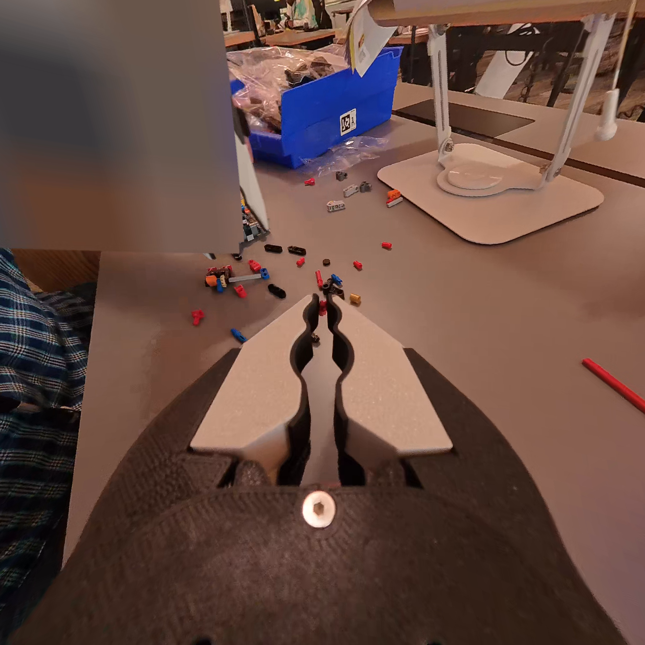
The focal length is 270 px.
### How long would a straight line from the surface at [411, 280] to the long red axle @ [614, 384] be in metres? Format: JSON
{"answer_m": 0.151}

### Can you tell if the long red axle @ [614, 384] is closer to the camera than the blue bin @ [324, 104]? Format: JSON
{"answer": true}

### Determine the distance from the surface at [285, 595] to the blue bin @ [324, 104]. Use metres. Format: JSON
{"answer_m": 0.541}

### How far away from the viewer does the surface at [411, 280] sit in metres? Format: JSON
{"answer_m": 0.253}

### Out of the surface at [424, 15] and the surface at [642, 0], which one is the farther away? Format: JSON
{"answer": "surface at [424, 15]"}

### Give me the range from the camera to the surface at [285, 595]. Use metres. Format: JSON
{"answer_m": 0.040}

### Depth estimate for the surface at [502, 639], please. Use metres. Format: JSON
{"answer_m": 0.037}

